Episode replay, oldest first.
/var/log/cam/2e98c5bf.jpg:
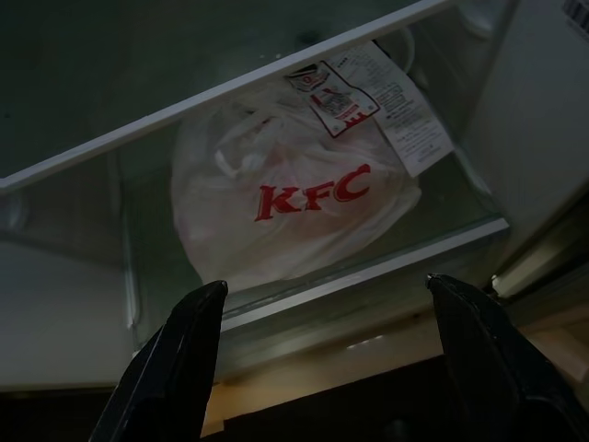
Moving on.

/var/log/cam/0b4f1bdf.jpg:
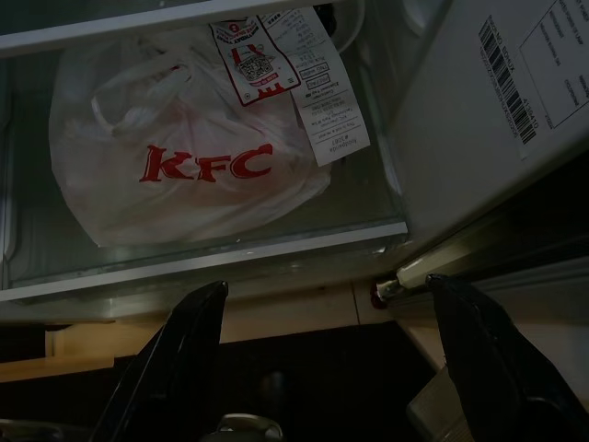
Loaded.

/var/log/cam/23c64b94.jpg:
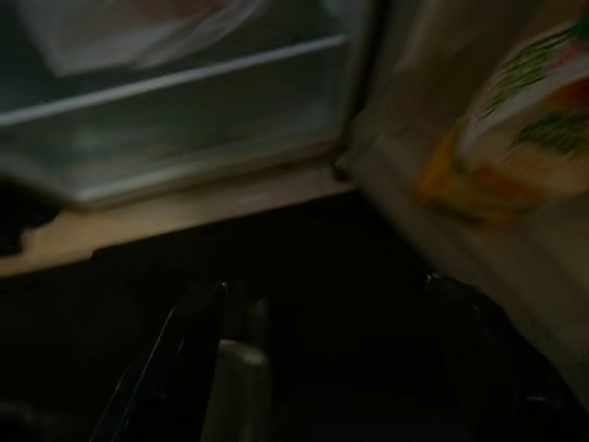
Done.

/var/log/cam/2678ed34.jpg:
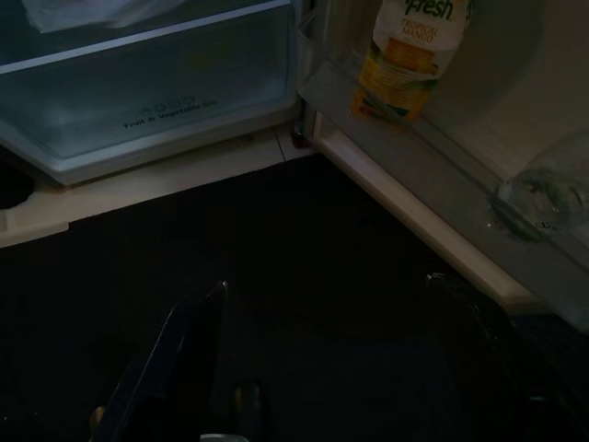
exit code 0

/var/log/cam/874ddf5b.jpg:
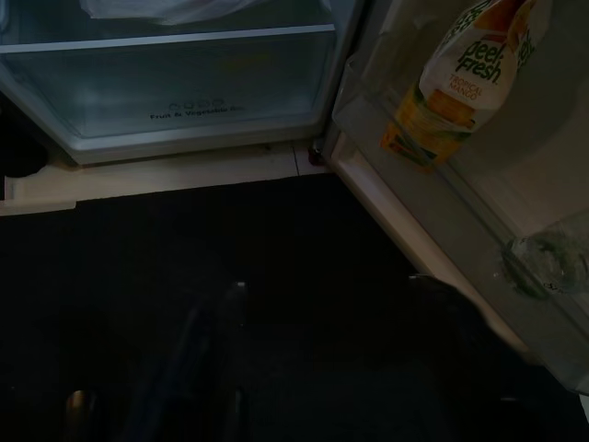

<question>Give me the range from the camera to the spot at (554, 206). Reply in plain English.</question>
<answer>373 mm.</answer>
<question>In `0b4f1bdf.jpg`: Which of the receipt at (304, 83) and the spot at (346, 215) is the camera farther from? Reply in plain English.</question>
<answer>The spot at (346, 215) is the farther one.</answer>
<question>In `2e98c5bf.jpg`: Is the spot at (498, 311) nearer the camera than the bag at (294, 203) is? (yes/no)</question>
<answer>Yes</answer>
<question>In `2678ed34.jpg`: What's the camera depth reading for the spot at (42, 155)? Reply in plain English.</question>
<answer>Roughly 601 mm.</answer>
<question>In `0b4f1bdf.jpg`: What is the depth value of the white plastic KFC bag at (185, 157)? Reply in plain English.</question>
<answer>304 mm.</answer>
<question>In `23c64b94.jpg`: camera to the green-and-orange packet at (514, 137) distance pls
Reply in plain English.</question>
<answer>The green-and-orange packet at (514, 137) sits about 186 mm away.</answer>
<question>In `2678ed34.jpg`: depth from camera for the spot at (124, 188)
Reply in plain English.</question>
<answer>It's roughly 712 mm from the lens.</answer>
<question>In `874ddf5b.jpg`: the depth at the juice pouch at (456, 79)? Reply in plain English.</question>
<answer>Its depth is about 280 mm.</answer>
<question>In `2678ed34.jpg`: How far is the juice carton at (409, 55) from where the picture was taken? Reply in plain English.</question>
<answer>Approximately 284 mm.</answer>
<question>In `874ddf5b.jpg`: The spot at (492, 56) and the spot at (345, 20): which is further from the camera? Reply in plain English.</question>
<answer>Probably the spot at (345, 20).</answer>
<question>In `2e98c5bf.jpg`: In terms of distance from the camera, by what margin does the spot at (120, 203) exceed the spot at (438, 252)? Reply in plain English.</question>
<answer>Close to 117 mm.</answer>
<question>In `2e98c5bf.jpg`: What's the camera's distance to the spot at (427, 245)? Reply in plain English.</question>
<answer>It's about 383 mm away.</answer>
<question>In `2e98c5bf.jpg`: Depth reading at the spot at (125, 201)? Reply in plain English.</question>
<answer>Somewhere near 504 mm.</answer>
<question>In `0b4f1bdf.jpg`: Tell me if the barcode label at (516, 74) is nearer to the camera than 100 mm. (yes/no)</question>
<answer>No</answer>
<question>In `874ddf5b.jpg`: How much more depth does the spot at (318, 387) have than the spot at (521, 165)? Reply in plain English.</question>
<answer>Roughly 270 mm.</answer>
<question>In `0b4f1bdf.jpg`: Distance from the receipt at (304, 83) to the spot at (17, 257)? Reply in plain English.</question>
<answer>Somewhere around 356 mm.</answer>
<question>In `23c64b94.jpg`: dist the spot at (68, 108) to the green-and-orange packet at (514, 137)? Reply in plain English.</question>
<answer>roughly 427 mm</answer>
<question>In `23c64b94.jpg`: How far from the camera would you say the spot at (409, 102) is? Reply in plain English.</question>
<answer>Depth: 314 mm.</answer>
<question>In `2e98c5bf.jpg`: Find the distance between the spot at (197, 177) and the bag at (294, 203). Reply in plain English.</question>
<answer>Straight line: 94 mm.</answer>
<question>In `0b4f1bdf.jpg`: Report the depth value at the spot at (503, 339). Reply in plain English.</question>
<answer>Roughly 78 mm.</answer>
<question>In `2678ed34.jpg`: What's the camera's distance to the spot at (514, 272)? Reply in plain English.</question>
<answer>374 mm or so.</answer>
